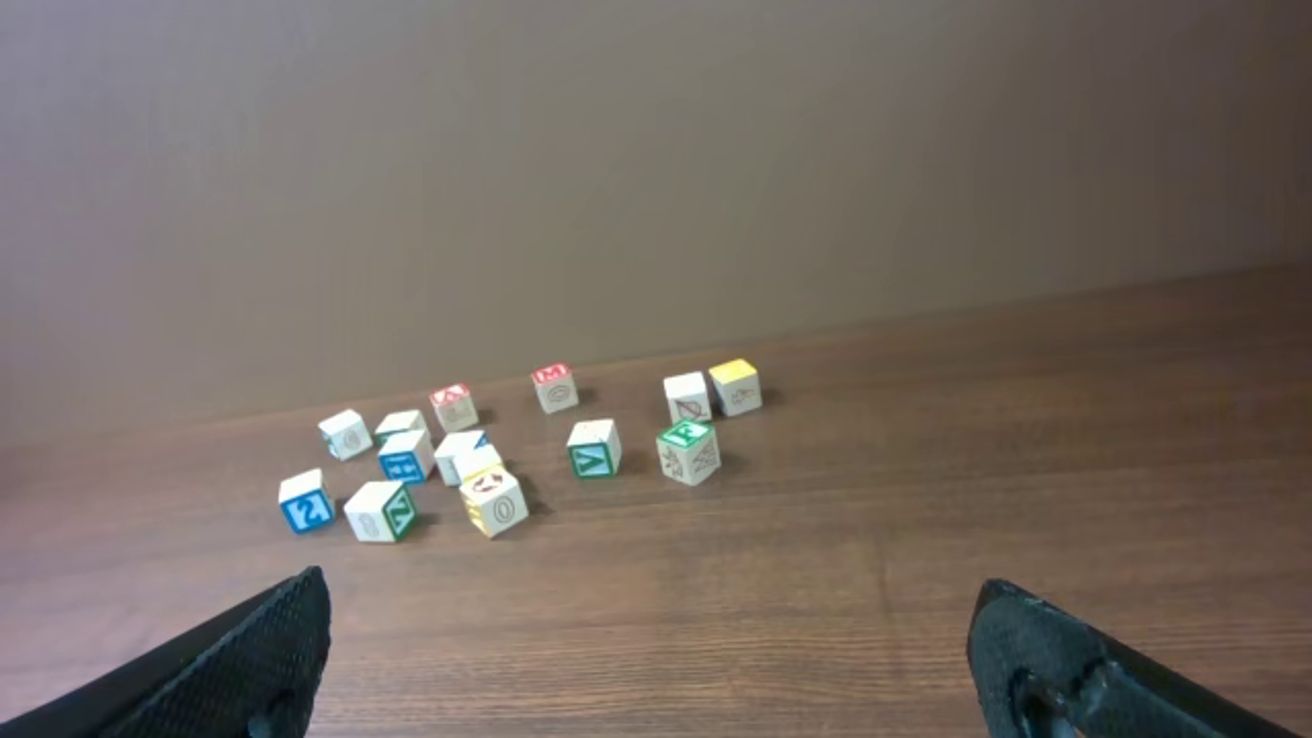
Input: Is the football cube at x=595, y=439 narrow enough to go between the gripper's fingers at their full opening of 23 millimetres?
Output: No.
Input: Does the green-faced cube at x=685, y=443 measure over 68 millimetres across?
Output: No.
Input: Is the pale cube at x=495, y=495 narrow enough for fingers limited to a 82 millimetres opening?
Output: Yes.
